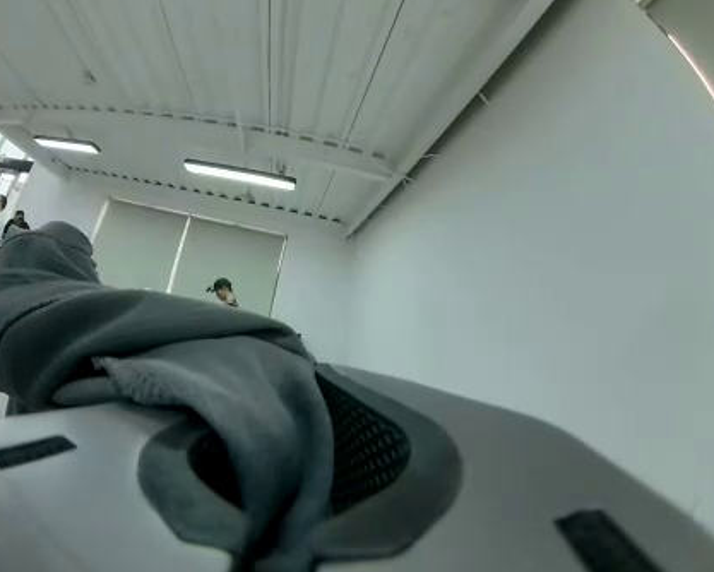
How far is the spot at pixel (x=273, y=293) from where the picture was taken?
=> The z-distance from the camera to the spot at pixel (x=273, y=293) is 3.815m.
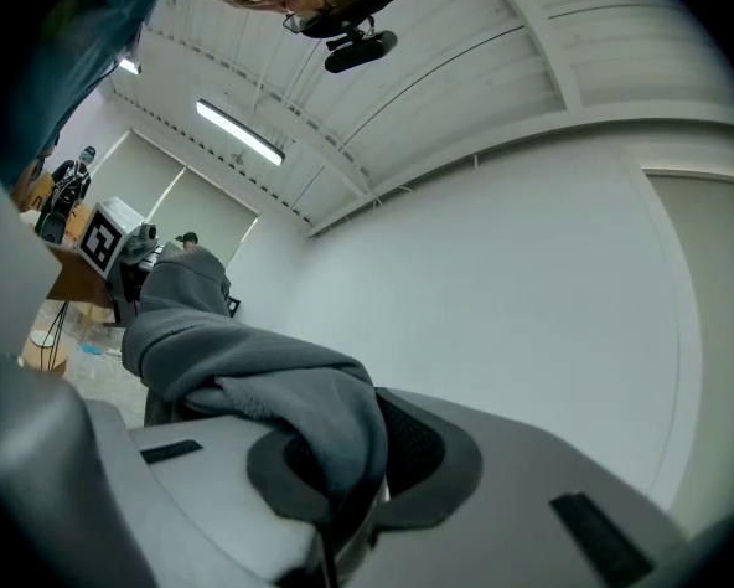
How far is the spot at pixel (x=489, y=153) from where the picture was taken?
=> The z-distance from the camera to the spot at pixel (x=489, y=153) is 1.089m.
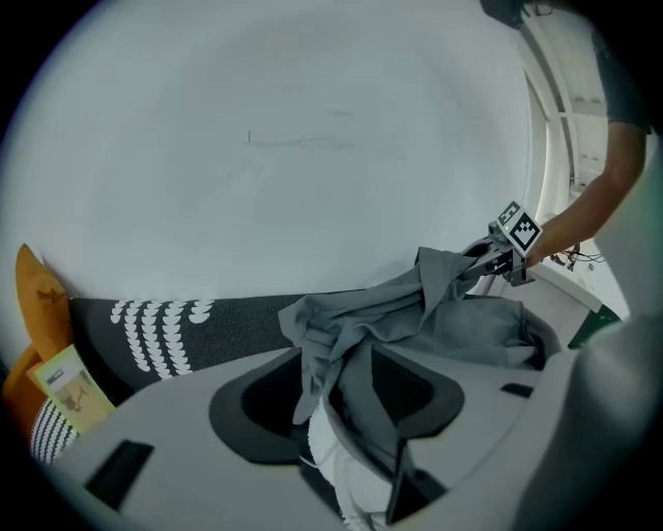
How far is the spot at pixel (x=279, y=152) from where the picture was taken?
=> The z-distance from the camera to the spot at pixel (x=279, y=152) is 0.247m.
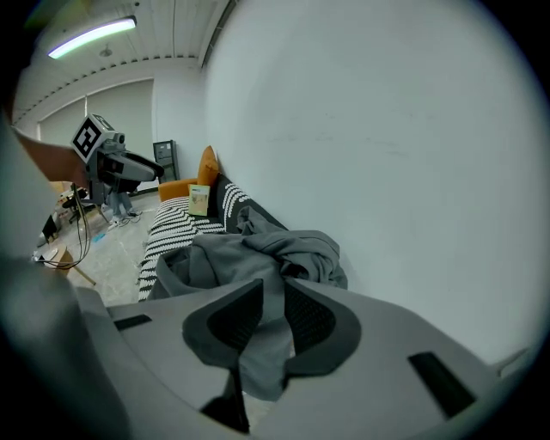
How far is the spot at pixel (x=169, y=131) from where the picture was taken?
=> The z-distance from the camera to the spot at pixel (x=169, y=131) is 1.865m.
